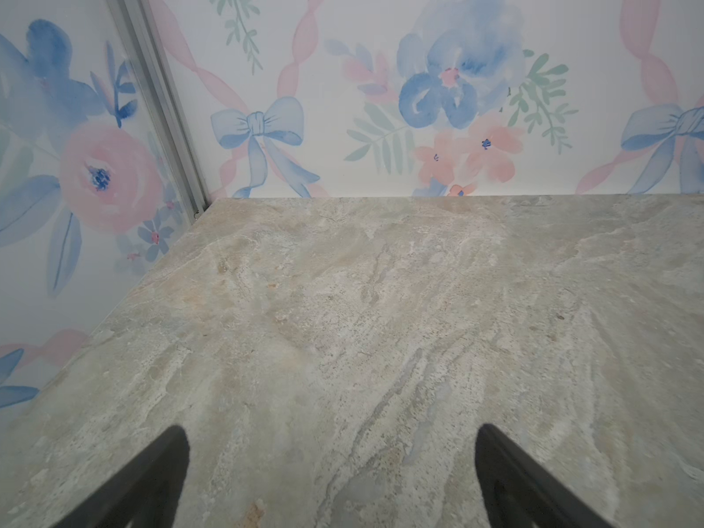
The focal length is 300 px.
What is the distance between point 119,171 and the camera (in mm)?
349

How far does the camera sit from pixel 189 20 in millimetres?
368

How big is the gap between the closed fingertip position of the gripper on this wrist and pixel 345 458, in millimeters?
102

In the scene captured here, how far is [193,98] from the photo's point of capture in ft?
1.368

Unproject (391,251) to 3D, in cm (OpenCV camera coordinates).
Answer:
(4.3, -1.2, 33.7)

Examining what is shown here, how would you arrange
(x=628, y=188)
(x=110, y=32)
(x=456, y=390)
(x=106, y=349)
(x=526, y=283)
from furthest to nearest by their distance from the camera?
(x=628, y=188) > (x=110, y=32) > (x=526, y=283) > (x=106, y=349) > (x=456, y=390)

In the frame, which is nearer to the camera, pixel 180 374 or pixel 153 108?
pixel 180 374

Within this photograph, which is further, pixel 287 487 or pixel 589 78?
pixel 589 78

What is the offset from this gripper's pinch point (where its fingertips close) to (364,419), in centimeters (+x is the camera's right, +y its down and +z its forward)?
(1.5, 4.4, 10.2)

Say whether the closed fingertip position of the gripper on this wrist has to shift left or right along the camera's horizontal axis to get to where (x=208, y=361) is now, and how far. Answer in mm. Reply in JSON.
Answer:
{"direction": "left", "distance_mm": 109}

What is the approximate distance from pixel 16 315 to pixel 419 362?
0.350 metres

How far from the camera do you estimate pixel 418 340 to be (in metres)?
0.242

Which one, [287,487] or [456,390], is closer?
[287,487]

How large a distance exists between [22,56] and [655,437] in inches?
21.56

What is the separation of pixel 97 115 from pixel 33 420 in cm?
29.6

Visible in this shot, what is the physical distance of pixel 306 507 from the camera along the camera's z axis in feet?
0.522

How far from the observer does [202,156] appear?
1.514 feet

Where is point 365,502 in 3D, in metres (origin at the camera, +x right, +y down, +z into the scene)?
(0.007, 0.122, 0.161)

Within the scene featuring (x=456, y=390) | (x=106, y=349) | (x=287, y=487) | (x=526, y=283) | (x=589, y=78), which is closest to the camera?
(x=287, y=487)

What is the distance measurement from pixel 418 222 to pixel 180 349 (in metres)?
0.294

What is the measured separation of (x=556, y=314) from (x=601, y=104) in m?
0.305

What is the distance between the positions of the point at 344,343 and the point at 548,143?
0.397m

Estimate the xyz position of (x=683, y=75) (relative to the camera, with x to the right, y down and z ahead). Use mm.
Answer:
(390, -208, 382)

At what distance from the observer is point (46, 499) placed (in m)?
0.161

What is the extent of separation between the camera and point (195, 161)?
1.506ft

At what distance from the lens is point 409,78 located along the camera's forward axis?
396 millimetres

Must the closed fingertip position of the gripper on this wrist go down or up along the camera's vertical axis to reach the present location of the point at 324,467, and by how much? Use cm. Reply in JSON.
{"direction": "down", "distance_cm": 6.1}
